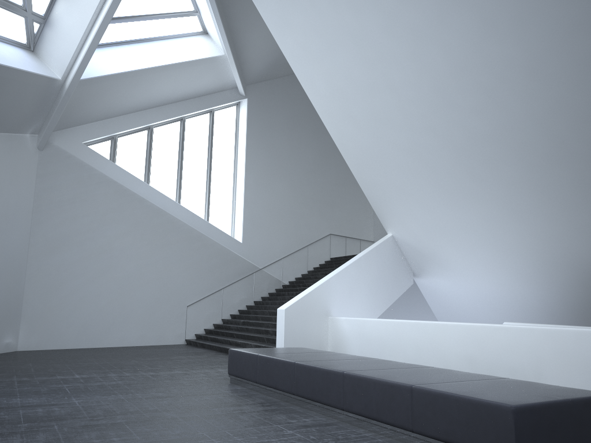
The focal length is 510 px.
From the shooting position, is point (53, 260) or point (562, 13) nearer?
point (562, 13)

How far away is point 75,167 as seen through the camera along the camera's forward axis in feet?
50.2

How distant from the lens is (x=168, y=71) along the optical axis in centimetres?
1619

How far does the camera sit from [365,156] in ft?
45.5

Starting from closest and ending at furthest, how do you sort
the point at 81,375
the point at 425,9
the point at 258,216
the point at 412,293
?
the point at 425,9, the point at 81,375, the point at 258,216, the point at 412,293

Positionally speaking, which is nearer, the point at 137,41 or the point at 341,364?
the point at 341,364

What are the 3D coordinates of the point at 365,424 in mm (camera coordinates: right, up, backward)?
(760, -2223, -5593)

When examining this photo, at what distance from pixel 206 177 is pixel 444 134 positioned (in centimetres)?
1084

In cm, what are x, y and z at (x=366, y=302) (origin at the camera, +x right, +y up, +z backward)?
(207, -235, -1485)

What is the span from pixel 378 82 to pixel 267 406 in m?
7.22

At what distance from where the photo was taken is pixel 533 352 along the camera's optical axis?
802cm

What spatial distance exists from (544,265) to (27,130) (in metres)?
13.6

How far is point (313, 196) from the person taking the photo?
74.9ft

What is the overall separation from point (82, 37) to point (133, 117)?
4524 mm

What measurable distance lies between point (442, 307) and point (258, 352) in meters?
11.8

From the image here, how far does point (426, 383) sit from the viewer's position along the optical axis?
5.17 meters

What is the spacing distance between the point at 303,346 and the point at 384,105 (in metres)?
5.89

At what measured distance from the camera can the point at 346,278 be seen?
1403 cm

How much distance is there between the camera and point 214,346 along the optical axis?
15010 millimetres

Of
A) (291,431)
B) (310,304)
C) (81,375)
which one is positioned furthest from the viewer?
(310,304)

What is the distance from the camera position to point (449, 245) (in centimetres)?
1437

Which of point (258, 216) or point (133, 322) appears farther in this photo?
point (258, 216)

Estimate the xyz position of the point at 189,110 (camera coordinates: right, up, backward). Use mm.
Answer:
(-3842, 4008, -18464)
